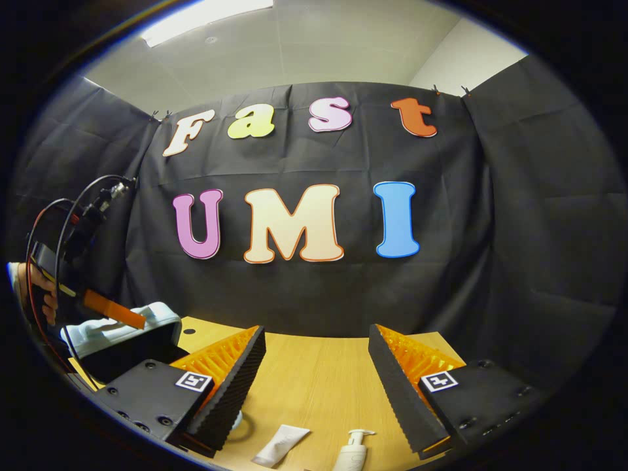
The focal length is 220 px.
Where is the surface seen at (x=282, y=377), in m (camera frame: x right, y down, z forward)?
(-0.094, 0.451, 0.460)

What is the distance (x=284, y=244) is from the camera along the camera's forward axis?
768mm

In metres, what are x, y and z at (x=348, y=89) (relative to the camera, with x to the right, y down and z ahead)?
(0.171, -0.852, 0.819)

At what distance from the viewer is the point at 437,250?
704 millimetres

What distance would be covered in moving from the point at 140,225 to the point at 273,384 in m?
1.074

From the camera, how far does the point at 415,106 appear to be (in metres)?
0.764

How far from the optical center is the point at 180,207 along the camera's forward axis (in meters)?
0.806

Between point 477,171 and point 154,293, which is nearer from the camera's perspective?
point 477,171

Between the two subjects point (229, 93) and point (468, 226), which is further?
point (229, 93)

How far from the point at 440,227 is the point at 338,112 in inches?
28.78

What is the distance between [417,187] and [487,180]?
0.393m

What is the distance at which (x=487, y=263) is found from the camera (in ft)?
2.207

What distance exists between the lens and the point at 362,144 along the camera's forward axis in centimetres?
78.7

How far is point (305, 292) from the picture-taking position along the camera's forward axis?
75.7cm

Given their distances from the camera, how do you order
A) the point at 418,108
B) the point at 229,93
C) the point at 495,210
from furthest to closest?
the point at 229,93
the point at 418,108
the point at 495,210

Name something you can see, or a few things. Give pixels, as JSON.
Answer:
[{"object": "raised lid", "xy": [117, 327]}, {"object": "tube", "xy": [280, 445]}, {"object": "bottle", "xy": [352, 451]}]

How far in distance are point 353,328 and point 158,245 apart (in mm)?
982

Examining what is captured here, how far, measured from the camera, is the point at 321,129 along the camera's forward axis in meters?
0.813
